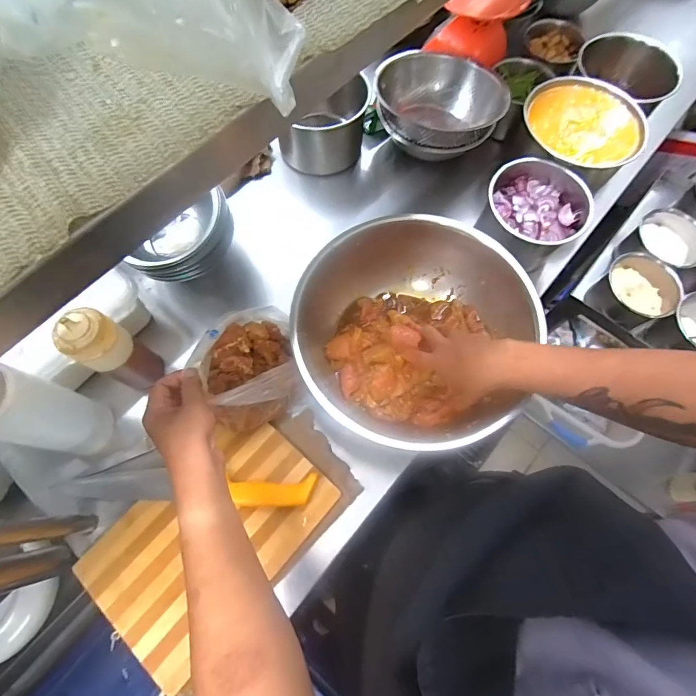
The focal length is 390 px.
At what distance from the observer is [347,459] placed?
0.579 meters

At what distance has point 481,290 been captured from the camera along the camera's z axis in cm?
60.1

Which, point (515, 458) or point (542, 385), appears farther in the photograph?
point (515, 458)

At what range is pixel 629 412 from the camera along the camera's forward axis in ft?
1.236

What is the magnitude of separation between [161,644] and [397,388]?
17.32 inches

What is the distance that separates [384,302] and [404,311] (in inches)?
1.40

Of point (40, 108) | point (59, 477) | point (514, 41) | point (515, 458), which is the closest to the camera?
point (40, 108)

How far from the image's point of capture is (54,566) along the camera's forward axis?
0.520 metres

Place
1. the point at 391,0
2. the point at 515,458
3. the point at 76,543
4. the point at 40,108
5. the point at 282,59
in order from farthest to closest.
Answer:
the point at 515,458, the point at 76,543, the point at 391,0, the point at 40,108, the point at 282,59

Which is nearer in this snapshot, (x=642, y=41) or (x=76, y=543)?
(x=76, y=543)

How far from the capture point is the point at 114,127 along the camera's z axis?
247 mm

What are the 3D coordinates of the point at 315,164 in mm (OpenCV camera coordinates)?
(-61, -346, 742)

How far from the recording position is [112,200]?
226 mm

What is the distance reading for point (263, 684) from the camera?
12.21 inches

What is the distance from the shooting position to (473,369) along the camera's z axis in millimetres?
473

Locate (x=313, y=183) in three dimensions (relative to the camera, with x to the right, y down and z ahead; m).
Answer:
(-0.068, -0.324, 0.774)

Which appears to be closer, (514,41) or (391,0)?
(391,0)

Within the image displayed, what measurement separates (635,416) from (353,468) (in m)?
0.350

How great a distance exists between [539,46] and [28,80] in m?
0.908

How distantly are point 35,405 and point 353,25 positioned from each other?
52.2 centimetres

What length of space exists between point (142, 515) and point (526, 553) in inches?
19.43

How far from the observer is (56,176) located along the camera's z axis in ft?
0.743

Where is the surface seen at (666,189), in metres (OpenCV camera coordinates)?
(0.676, -0.335, 0.835)
